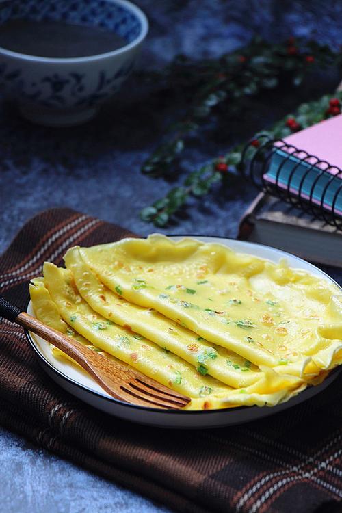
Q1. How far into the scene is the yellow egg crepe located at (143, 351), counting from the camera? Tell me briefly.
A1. Roughly 28.2 in from the viewpoint.

